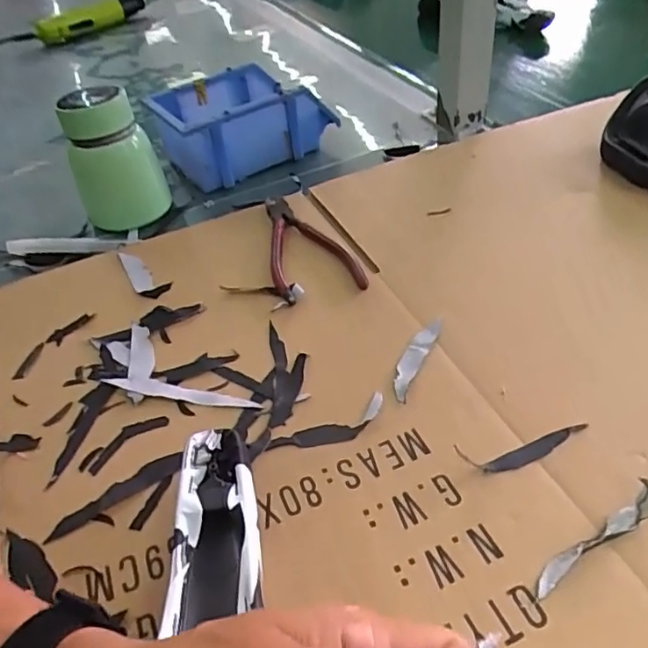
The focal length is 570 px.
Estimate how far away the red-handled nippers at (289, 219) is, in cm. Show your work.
Edges: (286, 201), (286, 301)
Physical size ≈ 8.5 cm
Size in the image = 301 − 201 = 100 px
Depth = focal length × physical size / size in the image = 570 × 8.5 / 100 = 48.5 cm
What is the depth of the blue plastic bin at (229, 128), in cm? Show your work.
Edges: (166, 155), (314, 94)
Physical size ≈ 17.7 cm
Size in the image = √((314 − 166)² + (155 − 94)²) = 160 px
Depth = focal length × physical size / size in the image = 570 × 17.7 / 160 = 63.1 cm
